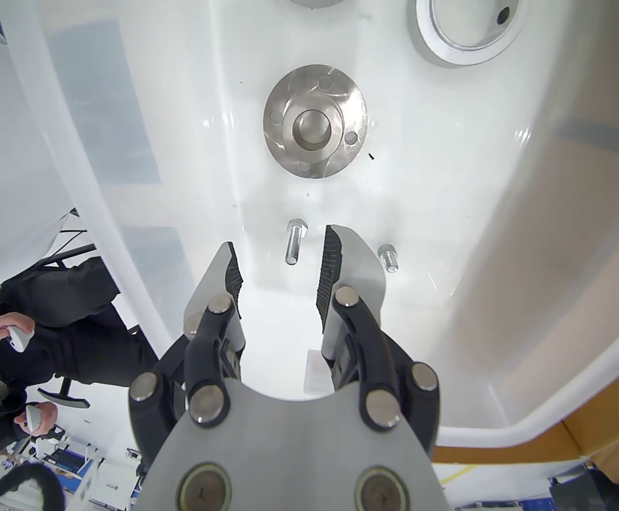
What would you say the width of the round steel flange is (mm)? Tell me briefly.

I'd put it at 56 mm.

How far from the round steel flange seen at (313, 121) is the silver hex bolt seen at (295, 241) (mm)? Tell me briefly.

Roughly 76 mm.

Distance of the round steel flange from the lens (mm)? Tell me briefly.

Roughly 111 mm.

